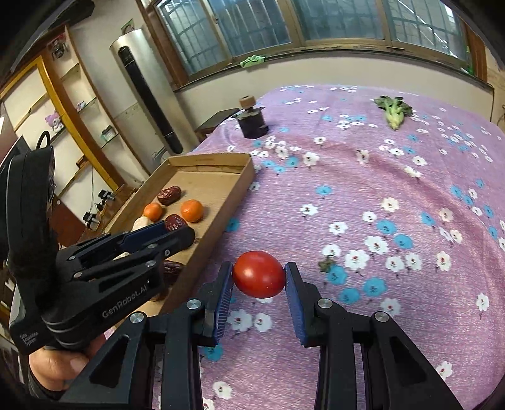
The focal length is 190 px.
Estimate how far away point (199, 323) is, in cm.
7.0
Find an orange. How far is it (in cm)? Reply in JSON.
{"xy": [192, 209], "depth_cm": 25.8}
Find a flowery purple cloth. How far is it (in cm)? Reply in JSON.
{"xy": [404, 209], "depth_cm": 17.9}
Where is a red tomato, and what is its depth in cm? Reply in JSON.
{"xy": [258, 273], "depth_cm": 10.5}
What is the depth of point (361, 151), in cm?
24.2
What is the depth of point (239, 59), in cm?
123.0
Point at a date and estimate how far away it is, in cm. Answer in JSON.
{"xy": [169, 195], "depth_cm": 30.3}
